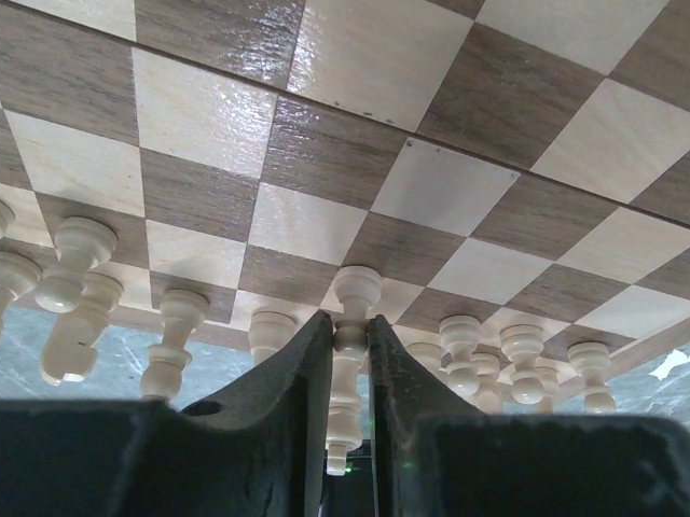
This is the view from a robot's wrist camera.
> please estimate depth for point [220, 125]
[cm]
approx. 11.1 cm
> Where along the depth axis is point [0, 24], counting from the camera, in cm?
approx. 9.6 cm
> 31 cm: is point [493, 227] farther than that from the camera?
no
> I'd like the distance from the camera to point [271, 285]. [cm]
approx. 16.8 cm
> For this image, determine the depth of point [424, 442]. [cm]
approx. 3.3 cm
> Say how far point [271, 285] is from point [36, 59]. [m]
approx. 0.093 m
